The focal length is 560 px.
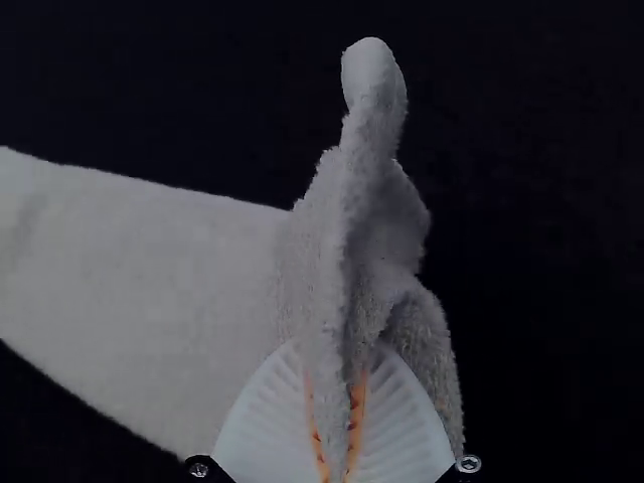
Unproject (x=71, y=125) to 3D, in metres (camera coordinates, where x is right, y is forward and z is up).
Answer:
(-0.175, 0.331, 0.087)

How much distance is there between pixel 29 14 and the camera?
0.454m

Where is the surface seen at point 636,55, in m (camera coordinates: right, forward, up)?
(0.166, 0.236, 0.107)

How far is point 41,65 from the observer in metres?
0.387

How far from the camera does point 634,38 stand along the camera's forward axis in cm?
23.9

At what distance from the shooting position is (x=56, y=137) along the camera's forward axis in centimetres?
33.0

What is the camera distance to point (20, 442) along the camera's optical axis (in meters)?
0.240

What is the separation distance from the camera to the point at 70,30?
397mm

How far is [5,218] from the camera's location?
0.295 m

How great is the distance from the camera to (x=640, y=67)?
231 millimetres

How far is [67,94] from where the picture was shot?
0.351m
